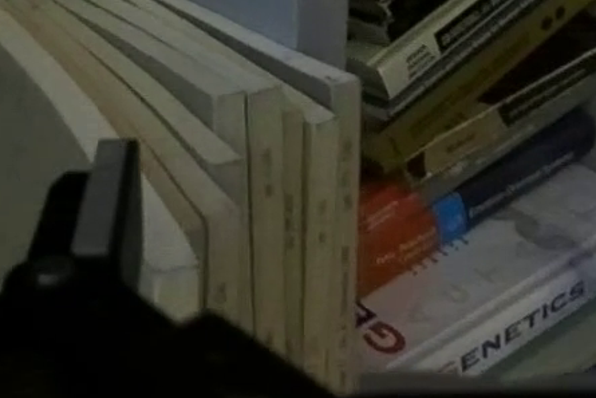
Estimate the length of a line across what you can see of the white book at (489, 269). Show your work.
True size ~ 8.1 cm
Edge pixels: (466, 233), (534, 338)
Apparent size = sqrt((534 - 466)**2 + (338 - 233)**2) = 125 px
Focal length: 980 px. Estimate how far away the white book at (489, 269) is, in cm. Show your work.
Distance from the camera = focal length * true size / apparent size = 980 * 8.1 / 125 = 63.5 cm
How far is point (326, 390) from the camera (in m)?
0.09
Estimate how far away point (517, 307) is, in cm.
61.9
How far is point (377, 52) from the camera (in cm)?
56.0
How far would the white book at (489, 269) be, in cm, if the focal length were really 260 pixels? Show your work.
Distance from the camera = focal length * true size / apparent size = 260 * 8.1 / 125 = 16.8 cm
